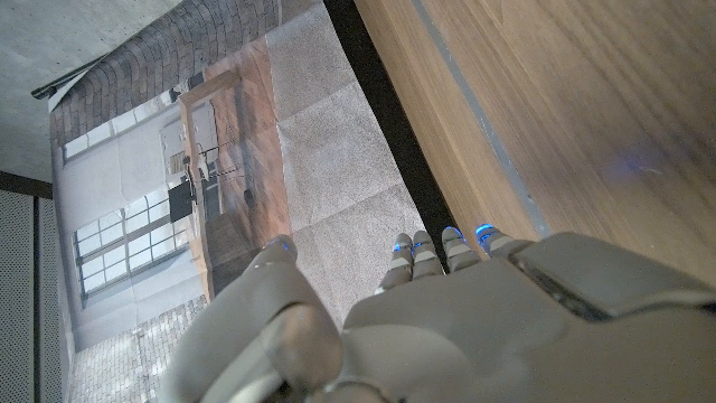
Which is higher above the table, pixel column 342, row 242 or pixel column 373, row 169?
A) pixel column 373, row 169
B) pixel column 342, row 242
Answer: B)
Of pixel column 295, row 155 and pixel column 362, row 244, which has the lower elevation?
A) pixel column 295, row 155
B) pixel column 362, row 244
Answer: B)
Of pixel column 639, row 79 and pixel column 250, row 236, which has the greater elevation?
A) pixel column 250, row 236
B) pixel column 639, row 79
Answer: A)
